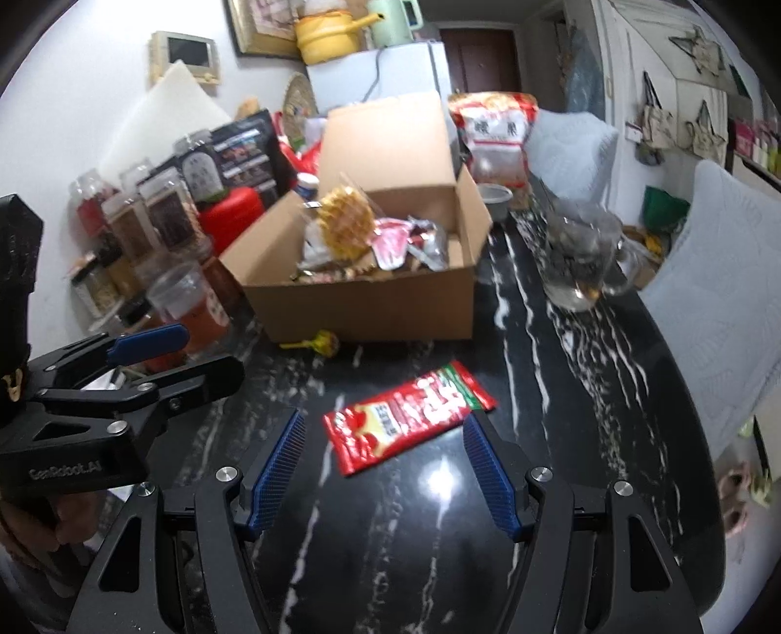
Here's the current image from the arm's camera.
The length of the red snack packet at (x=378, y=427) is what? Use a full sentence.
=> Taking its longest dimension, the red snack packet at (x=378, y=427) measures about 13cm.
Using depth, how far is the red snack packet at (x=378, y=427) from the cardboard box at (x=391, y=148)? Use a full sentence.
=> The red snack packet at (x=378, y=427) and the cardboard box at (x=391, y=148) sit about 43cm from each other.
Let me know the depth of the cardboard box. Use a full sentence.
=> Relative to the camera, the cardboard box sits at a depth of 44cm.
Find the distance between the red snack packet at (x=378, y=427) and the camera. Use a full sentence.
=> The red snack packet at (x=378, y=427) has a depth from the camera of 24cm.
